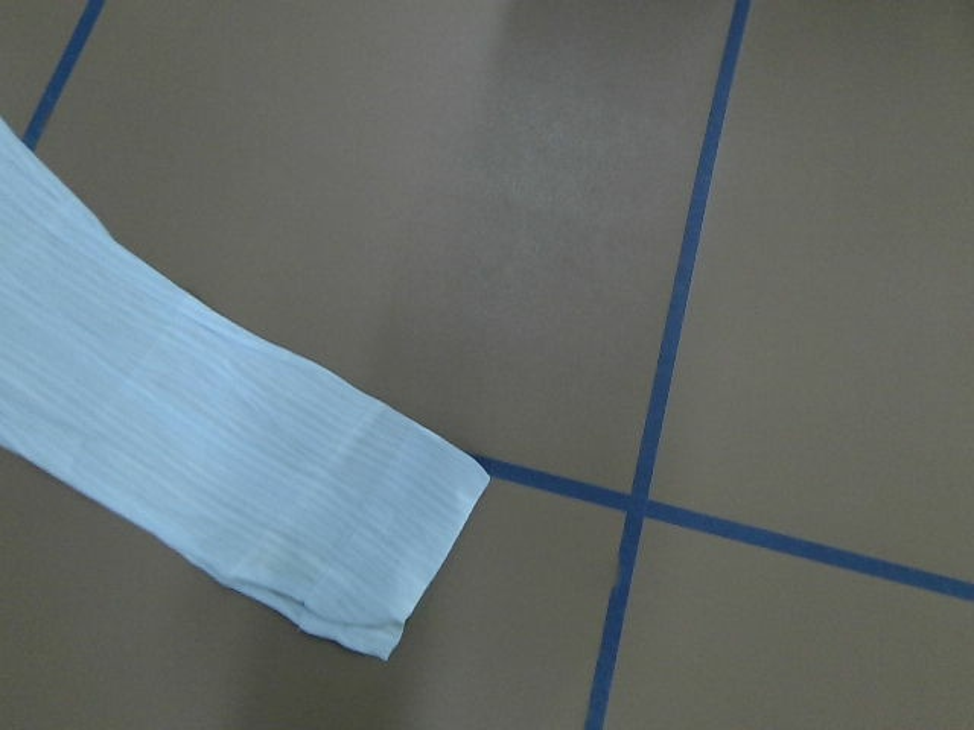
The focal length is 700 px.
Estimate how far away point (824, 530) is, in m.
0.40
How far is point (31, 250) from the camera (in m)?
0.40
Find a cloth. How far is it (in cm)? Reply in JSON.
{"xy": [320, 502], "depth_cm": 38.2}
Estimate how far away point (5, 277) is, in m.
0.40
